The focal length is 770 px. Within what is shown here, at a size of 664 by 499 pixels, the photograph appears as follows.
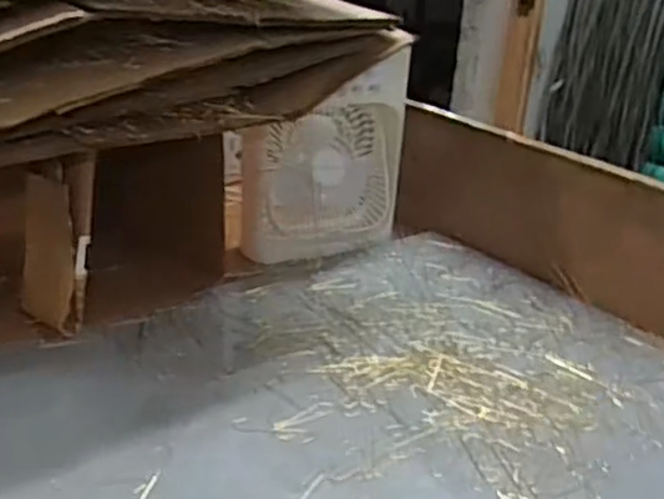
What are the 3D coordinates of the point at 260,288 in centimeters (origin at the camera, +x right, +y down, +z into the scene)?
(-7.6, 4.2, 82.2)

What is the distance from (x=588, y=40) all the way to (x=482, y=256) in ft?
3.28

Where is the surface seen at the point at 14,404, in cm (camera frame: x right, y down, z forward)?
(-24.7, 12.1, 58.8)

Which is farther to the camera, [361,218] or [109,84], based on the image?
[361,218]

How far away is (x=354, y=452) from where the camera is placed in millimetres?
567

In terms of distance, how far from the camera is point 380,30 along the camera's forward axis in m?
0.74

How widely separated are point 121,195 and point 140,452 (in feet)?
1.18

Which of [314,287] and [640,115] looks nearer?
[314,287]

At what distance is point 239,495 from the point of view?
0.51 metres

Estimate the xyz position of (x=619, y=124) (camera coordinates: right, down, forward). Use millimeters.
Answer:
(641, -279, 1739)

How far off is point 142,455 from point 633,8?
1.53m

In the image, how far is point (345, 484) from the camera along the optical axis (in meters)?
0.53

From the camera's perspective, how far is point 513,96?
1776 mm

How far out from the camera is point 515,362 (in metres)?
0.71

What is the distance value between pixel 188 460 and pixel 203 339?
0.578 ft

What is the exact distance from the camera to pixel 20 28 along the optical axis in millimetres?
487

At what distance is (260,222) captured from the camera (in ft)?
2.98

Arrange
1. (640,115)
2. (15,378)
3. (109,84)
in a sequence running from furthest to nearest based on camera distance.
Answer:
(640,115) → (15,378) → (109,84)

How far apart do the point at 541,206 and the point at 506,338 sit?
17.0 cm

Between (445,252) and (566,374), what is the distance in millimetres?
273

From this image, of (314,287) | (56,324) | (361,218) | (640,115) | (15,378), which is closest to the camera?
(15,378)

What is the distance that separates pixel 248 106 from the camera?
2.210 feet

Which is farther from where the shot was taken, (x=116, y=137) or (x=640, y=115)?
(x=640, y=115)
